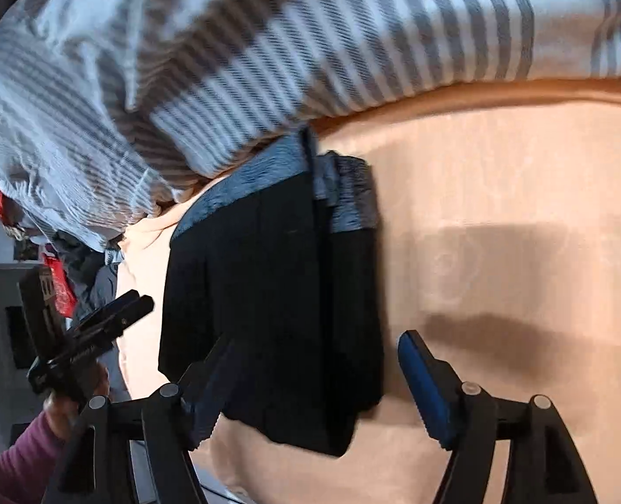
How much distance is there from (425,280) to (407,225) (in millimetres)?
38

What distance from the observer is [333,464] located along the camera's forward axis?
0.184 meters

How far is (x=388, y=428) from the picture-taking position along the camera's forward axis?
16.4cm

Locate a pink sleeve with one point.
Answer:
(14, 462)

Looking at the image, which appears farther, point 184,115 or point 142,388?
point 142,388

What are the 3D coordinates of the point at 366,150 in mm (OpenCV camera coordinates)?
(42, -79, 196)

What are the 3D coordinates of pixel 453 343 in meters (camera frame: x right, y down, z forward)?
(0.088, 0.056, 0.145)

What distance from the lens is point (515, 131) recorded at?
12.7cm

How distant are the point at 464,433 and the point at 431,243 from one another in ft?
0.419

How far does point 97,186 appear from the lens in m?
0.316

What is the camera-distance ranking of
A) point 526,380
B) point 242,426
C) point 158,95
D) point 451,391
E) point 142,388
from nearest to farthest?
point 451,391, point 526,380, point 158,95, point 242,426, point 142,388

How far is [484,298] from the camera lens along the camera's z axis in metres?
0.137

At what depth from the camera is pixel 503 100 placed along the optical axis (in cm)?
12.7

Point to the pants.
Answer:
(273, 309)

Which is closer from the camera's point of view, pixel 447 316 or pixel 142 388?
pixel 447 316

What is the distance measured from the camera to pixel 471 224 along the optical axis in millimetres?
146

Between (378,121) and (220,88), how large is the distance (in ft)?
0.396

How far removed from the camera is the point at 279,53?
0.129 meters

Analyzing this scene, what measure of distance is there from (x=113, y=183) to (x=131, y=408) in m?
0.372
